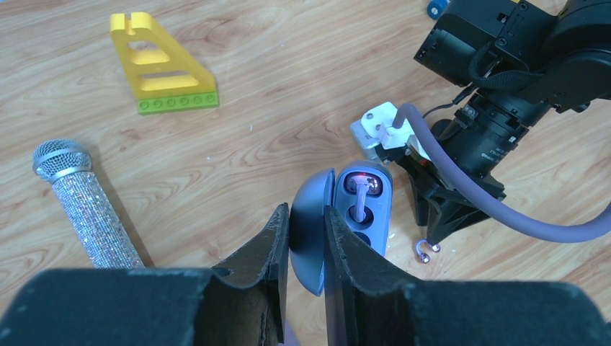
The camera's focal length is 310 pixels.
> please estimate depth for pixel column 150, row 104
0.379 meters
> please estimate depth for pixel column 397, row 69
0.429 meters
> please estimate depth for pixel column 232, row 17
0.425 meters
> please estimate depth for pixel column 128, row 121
0.382 meters
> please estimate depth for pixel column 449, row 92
0.428 meters
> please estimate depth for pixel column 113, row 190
0.363 meters
